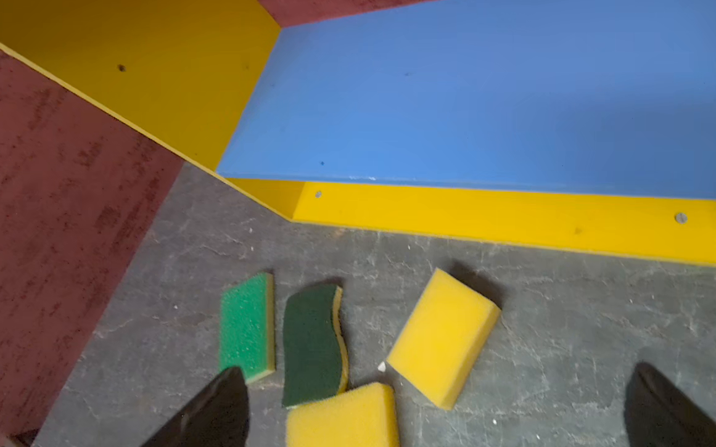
Input: camera to the spot at pixel x=623, y=63 distance pls
Tell me briefly.
Output: The spot at pixel x=623, y=63 is at a depth of 27.5 cm.
Input: camera to the spot at pixel x=429, y=290 distance pls
Tell me briefly.
Output: The spot at pixel x=429, y=290 is at a depth of 42.8 cm.
Input: camera to the spot at pixel x=476, y=318 distance pls
Tell me briefly.
Output: The spot at pixel x=476, y=318 is at a depth of 39.3 cm.
Input: camera to the spot at pixel x=208, y=184 distance pls
Tell me briefly.
Output: The spot at pixel x=208, y=184 is at a depth of 74.6 cm.
Input: camera to the spot at pixel x=377, y=242 distance pls
Tell me briefly.
Output: The spot at pixel x=377, y=242 is at a depth of 52.0 cm.
